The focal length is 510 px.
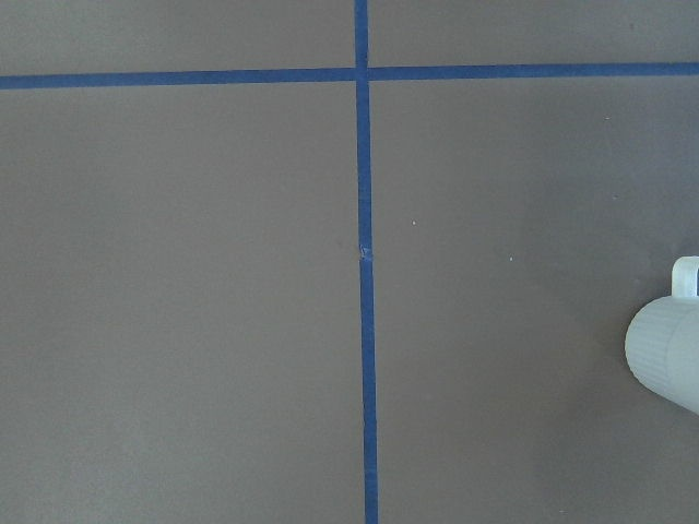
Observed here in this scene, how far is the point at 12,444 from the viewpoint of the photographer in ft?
1.268

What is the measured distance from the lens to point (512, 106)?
0.382m

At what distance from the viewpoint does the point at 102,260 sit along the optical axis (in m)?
0.384

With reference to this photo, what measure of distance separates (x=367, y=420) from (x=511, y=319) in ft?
0.439

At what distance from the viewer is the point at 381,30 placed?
1.252 ft

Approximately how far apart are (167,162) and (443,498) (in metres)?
0.331

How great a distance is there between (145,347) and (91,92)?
0.647 feet

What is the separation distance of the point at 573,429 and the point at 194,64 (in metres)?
0.398

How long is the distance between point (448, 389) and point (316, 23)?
294mm

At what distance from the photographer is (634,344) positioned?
37.0 centimetres

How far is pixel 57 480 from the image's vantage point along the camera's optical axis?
387mm

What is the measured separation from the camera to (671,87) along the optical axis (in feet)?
1.254

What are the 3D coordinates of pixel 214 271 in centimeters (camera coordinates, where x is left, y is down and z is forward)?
(10.2, 0.5, 38.5)

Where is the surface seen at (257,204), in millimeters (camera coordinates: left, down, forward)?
(70, -46, 384)

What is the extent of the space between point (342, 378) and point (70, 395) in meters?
0.207

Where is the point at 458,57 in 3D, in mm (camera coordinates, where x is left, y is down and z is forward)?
(-81, -156, 382)

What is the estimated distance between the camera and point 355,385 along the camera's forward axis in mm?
386

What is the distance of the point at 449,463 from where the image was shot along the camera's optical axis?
1.271 feet
